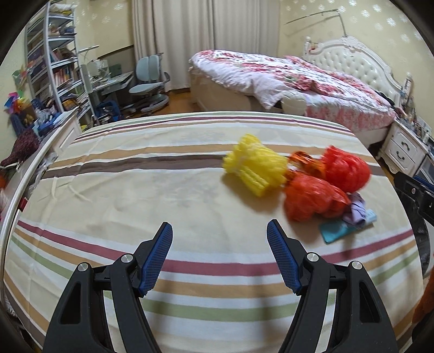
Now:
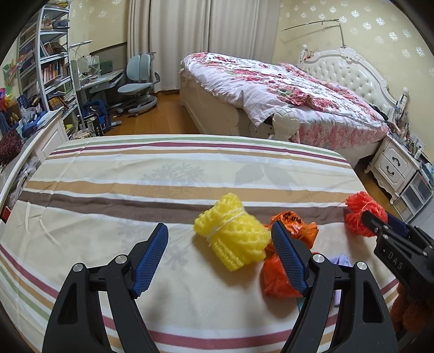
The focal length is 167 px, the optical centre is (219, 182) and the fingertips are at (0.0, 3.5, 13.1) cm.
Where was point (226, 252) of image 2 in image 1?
[252, 175]
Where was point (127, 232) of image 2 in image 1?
[161, 178]
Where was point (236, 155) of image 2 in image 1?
[252, 123]
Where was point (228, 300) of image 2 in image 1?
[257, 225]
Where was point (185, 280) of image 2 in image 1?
[217, 209]
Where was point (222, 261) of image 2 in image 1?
[249, 186]
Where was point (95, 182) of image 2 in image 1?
[126, 149]
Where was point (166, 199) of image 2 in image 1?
[196, 152]
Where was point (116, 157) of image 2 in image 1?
[145, 131]
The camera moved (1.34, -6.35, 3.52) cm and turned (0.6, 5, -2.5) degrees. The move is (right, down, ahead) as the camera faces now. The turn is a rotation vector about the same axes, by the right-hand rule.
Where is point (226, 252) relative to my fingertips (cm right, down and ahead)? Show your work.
Same point in image 1: (252, 175)
Lens distortion: small
Without the rotation = (252, 175) rotated by (-0.6, -5, 2.5) degrees = (237, 178)
Disparity in y = 178 − 252 = -74 px
Pixels from centre = 178 − 182 = -4 px
Depth = (focal length × move down − pixels from centre × move ahead) ÷ disparity = (167 × (-6.35) − (-4) × 3.52) ÷ (-74) = (-1060.45 − (-14.08)) ÷ (-74) = -1046.37 ÷ (-74) = 14.1 cm
Right of the camera ≈ 0.6 cm
Down from the camera ≈ 6.3 cm
From the fingertips = (right, down, depth) − fingertips = (0.6, 6.3, 14.1) − (0.0, 3.5, 13.1) = (0.6, 2.8, 1.0) cm
Would the fingertips close on that exact spot? no
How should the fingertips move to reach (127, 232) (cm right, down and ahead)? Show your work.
Same point in image 1: (161, 178)
Lens distortion: too large to triangulate
Estimated depth ≈ 16.4 cm
Right of the camera ≈ -10.5 cm
Down from the camera ≈ 5.6 cm
From the fingertips = (right, down, depth) − fingertips = (-10.5, 5.6, 16.4) − (0.0, 3.5, 13.1) = (-10.5, 2.1, 3.3) cm
Would the fingertips close on that exact spot? no
